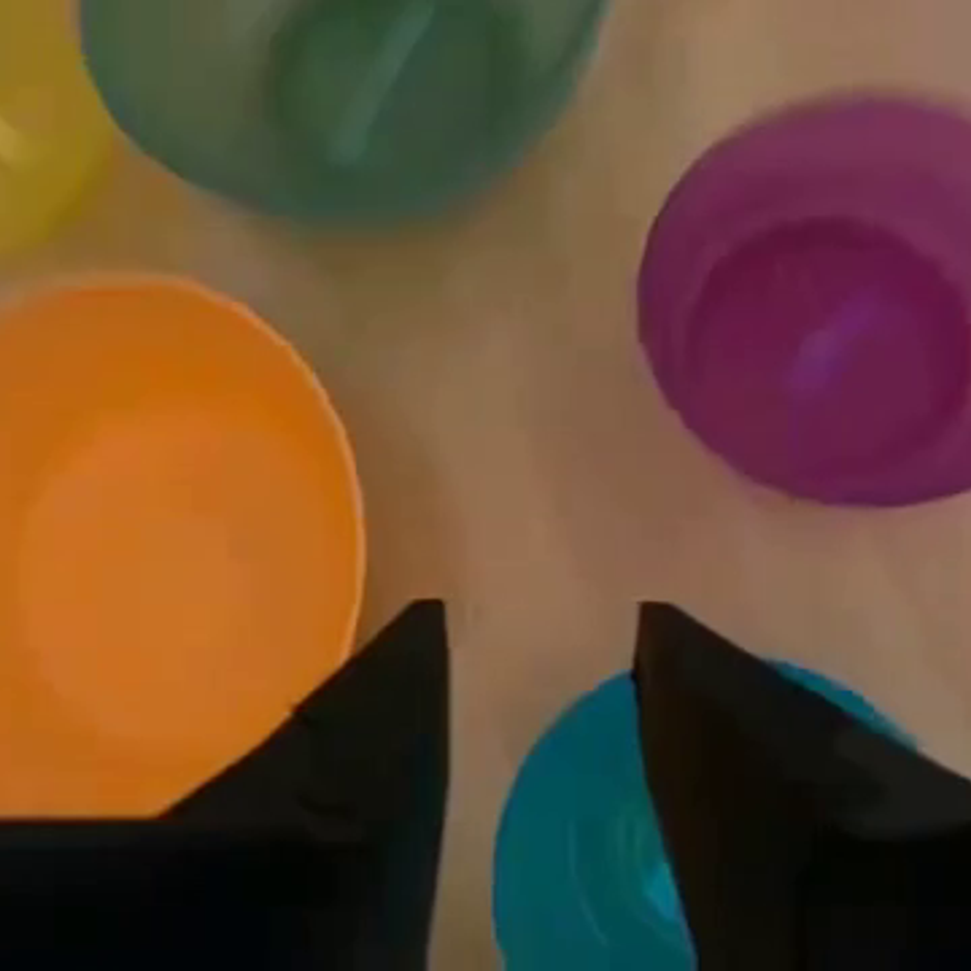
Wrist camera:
If someone looks at this photo as it is, which side, right or left, should they search for the innermost bowl @ [829, 351]?
Answer:
Right.
In photo terms, if a rope tied to the purple bowl @ [869, 271] is pulled leftwards, does the purple bowl @ [869, 271] move away from the centre or toward the centre?
Answer:
Toward the centre.
